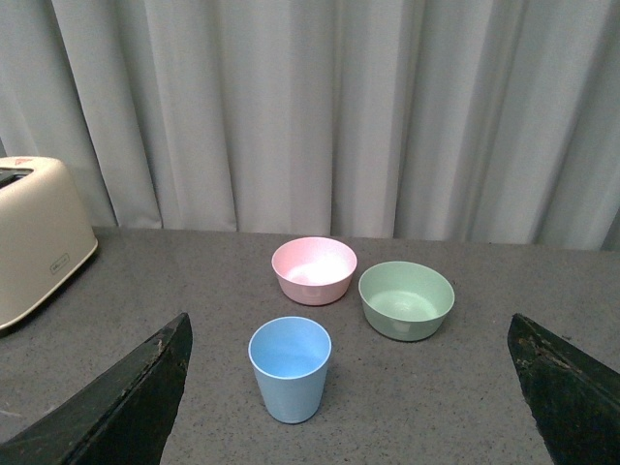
How should the TCP move, along its own three axes, to reach the cup at (289, 349) in centimetres? -> left 3.2, down 23.9, forward 22.0
